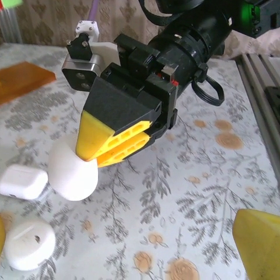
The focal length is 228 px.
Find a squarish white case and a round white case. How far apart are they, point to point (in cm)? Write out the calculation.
Squarish white case: pixel (21, 183), depth ~ 27.1 cm
Round white case: pixel (31, 245), depth ~ 21.2 cm
Difference in the image plane ~ 5.8 cm
Depth difference = 27.1 - 21.2 = 5.9 cm
Distance = sqrt(difference in the image plane**2 + depth difference**2) = sqrt(5.8**2 + 5.9**2) = 8.3 cm
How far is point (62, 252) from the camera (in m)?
0.228
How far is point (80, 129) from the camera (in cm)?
19.1
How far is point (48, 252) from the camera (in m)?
0.215
